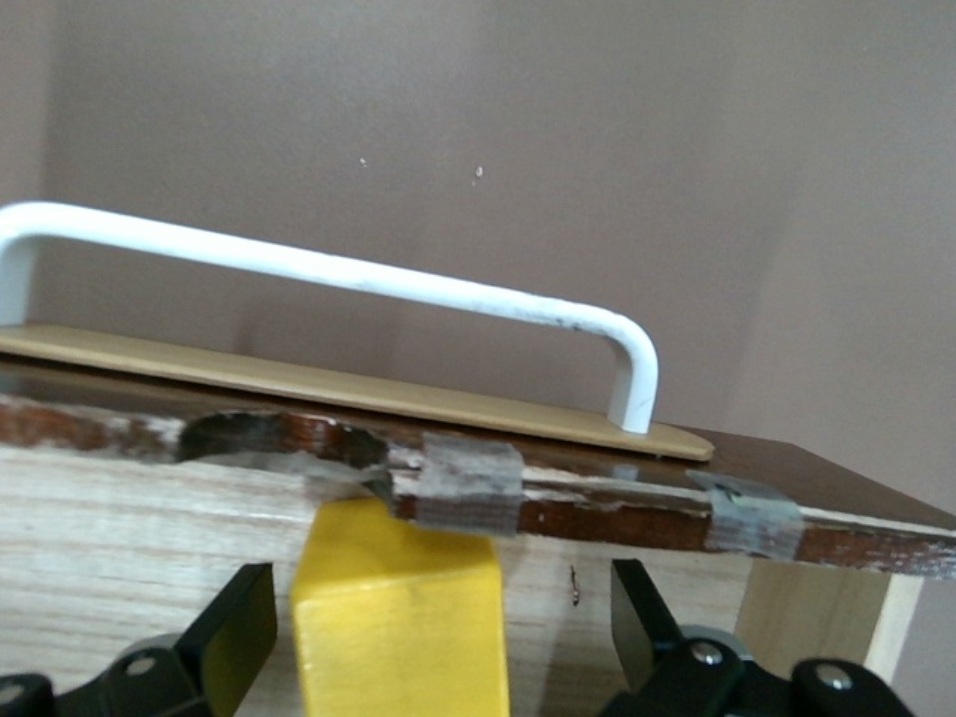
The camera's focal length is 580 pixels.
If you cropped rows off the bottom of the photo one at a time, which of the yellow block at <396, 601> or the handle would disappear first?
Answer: The yellow block.
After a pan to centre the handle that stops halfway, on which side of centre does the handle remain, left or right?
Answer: Left.
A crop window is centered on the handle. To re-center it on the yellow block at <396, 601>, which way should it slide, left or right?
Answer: Right.
